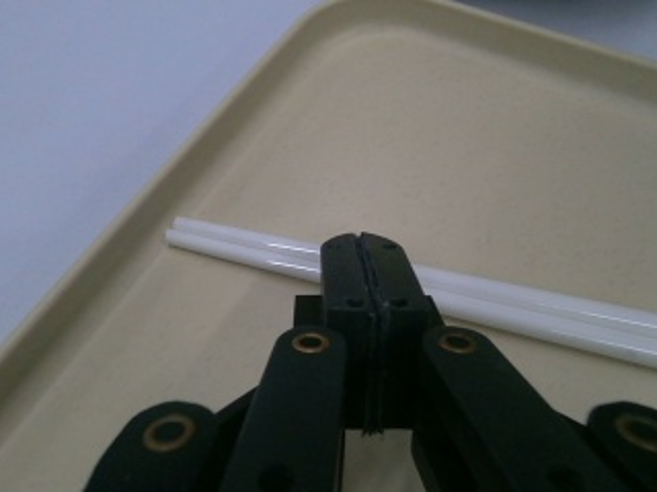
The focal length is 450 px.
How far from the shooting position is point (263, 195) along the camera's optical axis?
0.129 m

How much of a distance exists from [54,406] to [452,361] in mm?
93

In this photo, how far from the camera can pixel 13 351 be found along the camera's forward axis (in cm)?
9.9

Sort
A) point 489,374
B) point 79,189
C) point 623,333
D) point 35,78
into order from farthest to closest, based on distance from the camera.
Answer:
1. point 35,78
2. point 79,189
3. point 623,333
4. point 489,374

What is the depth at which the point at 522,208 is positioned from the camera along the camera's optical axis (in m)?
0.126

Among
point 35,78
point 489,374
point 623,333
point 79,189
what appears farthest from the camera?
point 35,78

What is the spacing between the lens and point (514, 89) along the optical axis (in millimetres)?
146

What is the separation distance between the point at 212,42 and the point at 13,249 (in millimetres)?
98

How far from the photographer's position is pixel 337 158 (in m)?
0.135

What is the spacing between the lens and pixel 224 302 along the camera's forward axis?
11.4 cm

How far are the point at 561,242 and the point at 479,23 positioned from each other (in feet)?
0.259

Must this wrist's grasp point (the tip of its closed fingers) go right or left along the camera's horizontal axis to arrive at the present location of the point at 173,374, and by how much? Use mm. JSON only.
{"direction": "left", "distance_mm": 43}

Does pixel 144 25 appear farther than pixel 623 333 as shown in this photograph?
Yes

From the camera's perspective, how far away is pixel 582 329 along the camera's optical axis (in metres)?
0.108

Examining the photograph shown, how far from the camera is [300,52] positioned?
150 millimetres

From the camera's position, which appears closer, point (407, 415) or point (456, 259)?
point (407, 415)

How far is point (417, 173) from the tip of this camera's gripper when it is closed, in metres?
0.040

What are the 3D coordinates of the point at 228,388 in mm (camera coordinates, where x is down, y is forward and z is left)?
(34, 104, 24)

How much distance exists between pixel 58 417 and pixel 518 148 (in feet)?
0.467

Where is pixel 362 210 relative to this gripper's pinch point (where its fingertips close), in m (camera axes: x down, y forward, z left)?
(-0.018, 0.013, -0.004)

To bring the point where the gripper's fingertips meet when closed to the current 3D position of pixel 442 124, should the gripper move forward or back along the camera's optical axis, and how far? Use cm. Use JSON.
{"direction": "forward", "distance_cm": 2.6}

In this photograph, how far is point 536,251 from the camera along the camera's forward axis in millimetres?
120

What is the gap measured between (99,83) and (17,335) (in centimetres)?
9.5

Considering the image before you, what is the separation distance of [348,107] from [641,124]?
90 millimetres

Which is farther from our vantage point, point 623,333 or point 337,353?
point 623,333

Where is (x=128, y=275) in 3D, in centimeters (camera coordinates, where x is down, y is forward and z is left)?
(0.8, 11.5, 5.3)

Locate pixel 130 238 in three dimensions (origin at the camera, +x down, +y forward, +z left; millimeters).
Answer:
(-2, 116, 52)
